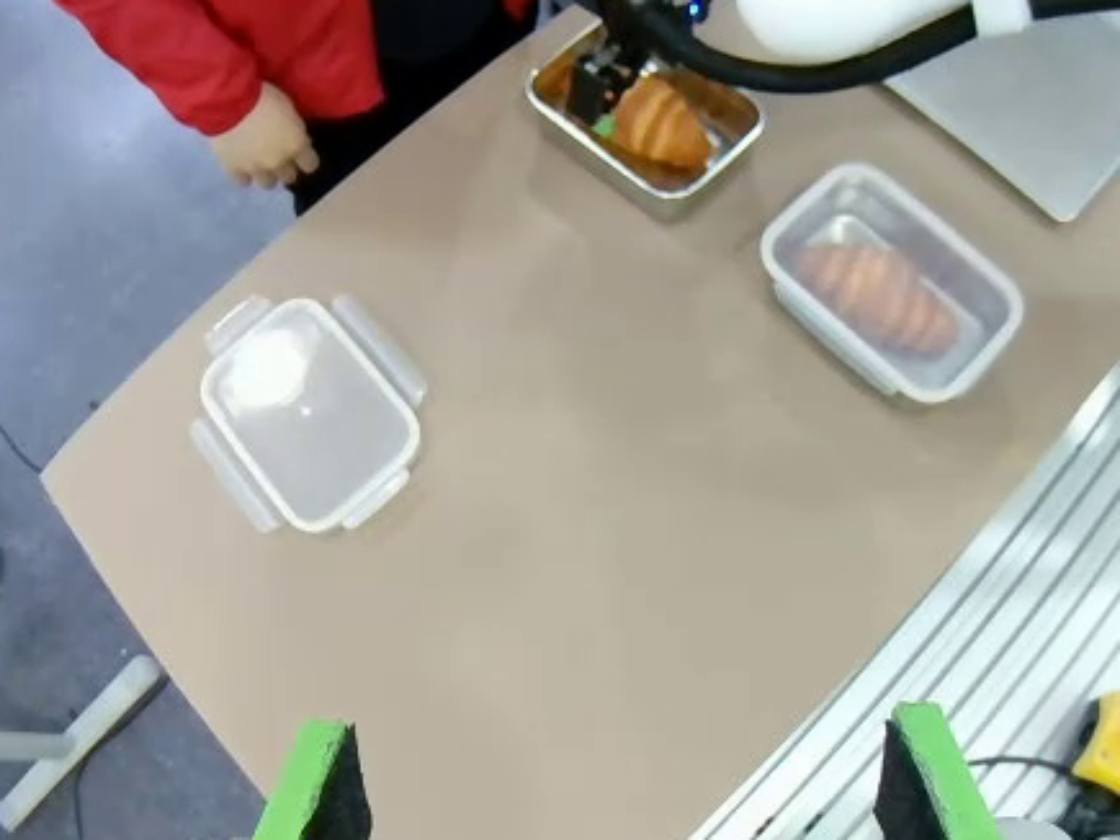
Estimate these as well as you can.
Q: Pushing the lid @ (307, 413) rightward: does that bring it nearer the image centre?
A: yes
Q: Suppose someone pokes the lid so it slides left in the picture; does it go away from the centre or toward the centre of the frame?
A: away from the centre
